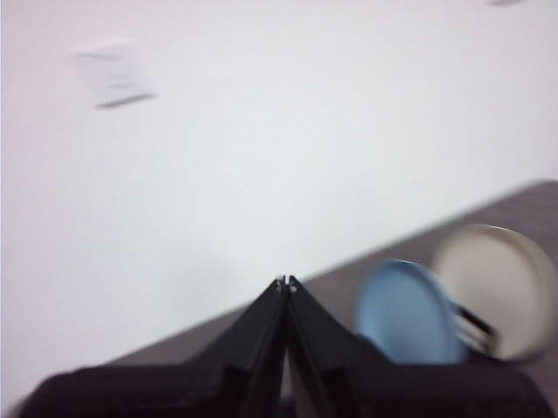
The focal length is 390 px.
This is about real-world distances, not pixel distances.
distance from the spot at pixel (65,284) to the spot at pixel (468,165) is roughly 0.946 m
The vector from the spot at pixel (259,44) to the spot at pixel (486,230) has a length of 0.533 m.
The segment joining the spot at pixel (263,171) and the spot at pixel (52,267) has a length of 0.440 m.
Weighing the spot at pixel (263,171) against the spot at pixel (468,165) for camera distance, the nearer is the spot at pixel (263,171).
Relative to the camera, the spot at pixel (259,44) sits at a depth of 0.777 m.
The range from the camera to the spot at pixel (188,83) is 0.753 m.
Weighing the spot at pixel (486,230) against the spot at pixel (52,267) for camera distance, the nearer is the spot at pixel (486,230).
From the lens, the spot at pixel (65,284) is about 0.753 m away.
